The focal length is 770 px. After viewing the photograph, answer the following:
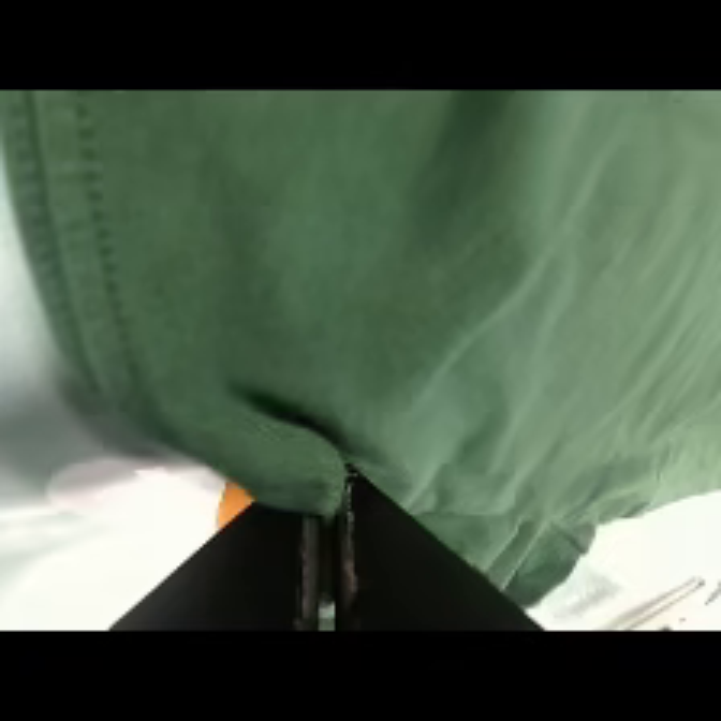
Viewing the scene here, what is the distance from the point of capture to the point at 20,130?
0.100 meters

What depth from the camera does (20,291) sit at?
4.42 inches

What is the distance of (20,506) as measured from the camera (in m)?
0.135

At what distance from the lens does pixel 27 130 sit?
0.100m

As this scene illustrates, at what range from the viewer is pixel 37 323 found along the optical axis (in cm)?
11.6
